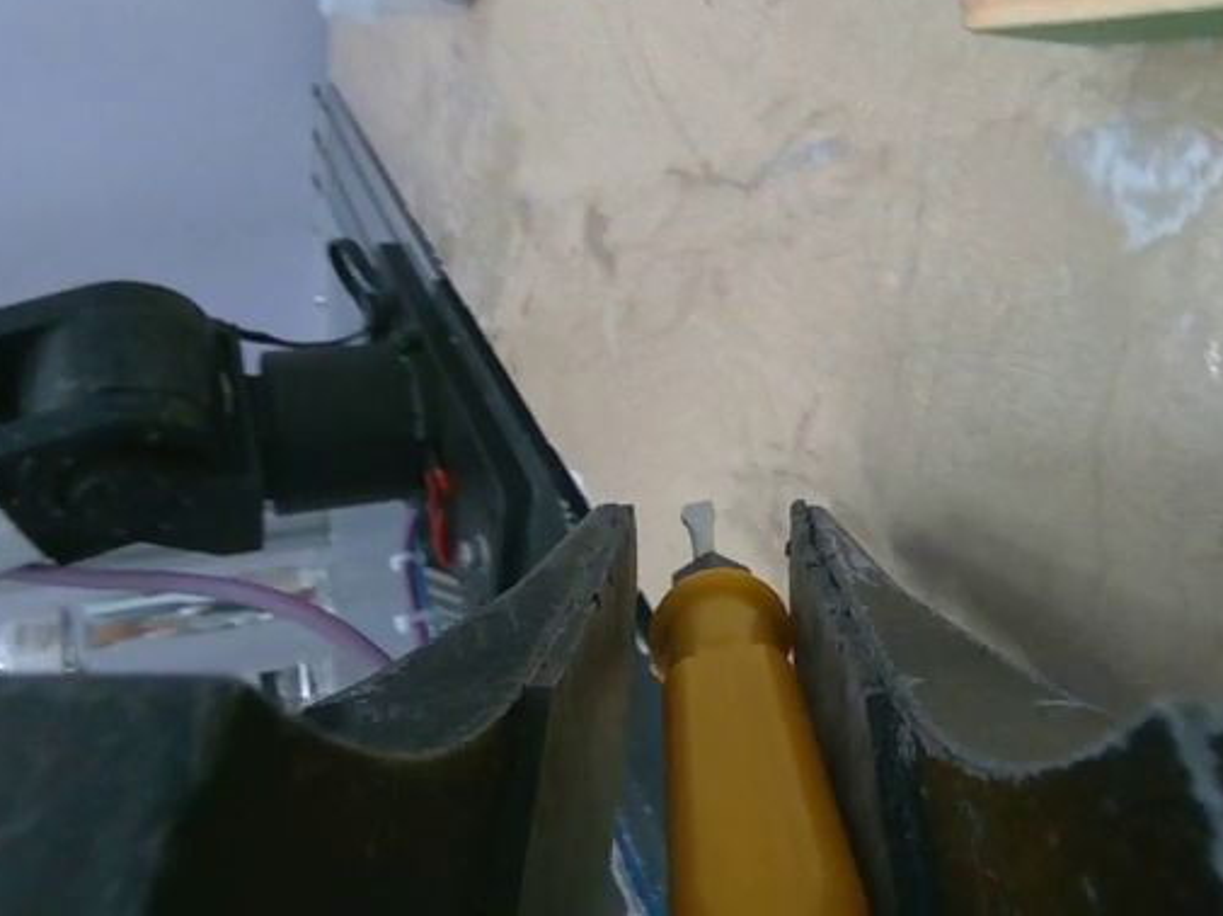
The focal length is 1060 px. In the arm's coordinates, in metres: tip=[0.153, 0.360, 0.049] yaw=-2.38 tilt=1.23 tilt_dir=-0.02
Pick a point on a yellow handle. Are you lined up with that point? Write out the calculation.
Yellow handle: pixel (761, 849)
Where the gripper would land if lowered straight down: (896, 510)
Offset right in the picture ≈ 0.058 m, after correcting for the viewing angle (in raw pixels, the point is left of the landing spot)
Offset up in the picture ≈ -0.010 m
Picture right, in the arm's axes = (cos(yaw), sin(yaw)) = (cos(-2.38), sin(-2.38)) = (-0.724, -0.690)
Picture up, in the arm's axes = (-sin(yaw), cos(yaw)) = (0.690, -0.724)
Move = offset right × picture right + offset up × picture up = 0.058 × (-0.724, -0.690) + (-0.010) × (0.690, -0.724) = (-0.049, -0.033) m
Goal = tip + move = (0.153, 0.360) + (-0.049, -0.033) = (0.104, 0.327) m
Distance to move = √((-0.049)² + (-0.033)²) = 0.059 m
Lined up (within 0.02 m)? 0.059 ≥ 0.02, so no
